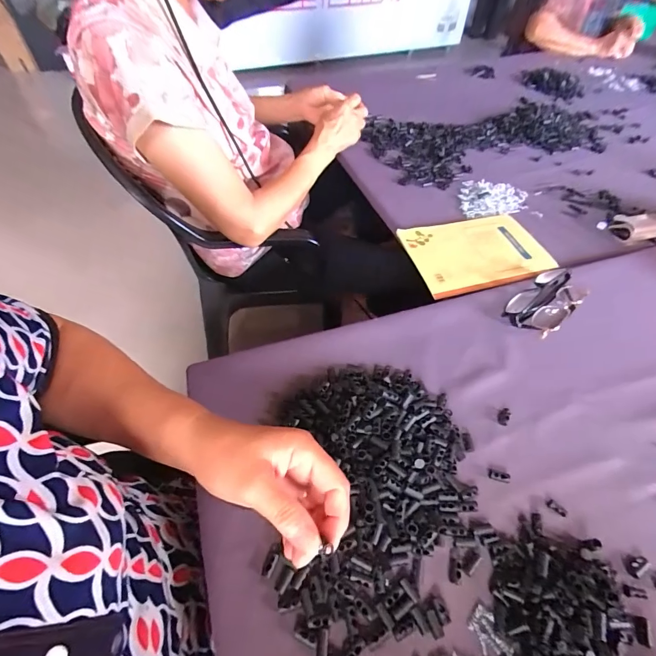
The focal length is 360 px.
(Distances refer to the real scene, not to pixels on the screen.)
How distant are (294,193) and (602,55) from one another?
137.5 centimetres

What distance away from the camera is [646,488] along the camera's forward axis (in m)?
0.35

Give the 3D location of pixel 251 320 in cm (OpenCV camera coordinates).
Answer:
(-18.3, -1.8, 86.3)

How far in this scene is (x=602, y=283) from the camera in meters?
0.52

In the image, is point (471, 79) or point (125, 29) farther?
point (471, 79)

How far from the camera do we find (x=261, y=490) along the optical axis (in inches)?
9.31

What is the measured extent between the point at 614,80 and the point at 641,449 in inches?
51.06

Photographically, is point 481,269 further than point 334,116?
No

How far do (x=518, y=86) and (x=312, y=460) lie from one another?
4.552 feet

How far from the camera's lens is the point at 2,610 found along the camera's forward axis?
6.83 inches

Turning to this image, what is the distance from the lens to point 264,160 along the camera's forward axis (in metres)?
0.67

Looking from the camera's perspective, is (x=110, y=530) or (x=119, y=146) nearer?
(x=110, y=530)

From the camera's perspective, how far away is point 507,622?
0.915 feet

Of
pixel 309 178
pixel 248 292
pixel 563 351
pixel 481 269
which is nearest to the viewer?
pixel 563 351

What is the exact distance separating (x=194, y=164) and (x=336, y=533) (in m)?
0.48

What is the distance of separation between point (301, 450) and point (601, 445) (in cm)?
32.8

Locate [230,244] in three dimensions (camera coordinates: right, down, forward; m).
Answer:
(-0.166, -0.142, 0.611)

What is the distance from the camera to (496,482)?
0.35 m

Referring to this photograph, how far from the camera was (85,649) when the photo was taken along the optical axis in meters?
0.19

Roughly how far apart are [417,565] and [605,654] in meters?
0.14

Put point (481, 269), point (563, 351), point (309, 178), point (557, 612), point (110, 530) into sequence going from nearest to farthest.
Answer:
point (110, 530) → point (557, 612) → point (563, 351) → point (481, 269) → point (309, 178)

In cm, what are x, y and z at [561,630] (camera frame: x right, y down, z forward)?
(17.2, 22.3, 26.5)

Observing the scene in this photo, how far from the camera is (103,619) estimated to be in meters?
0.20
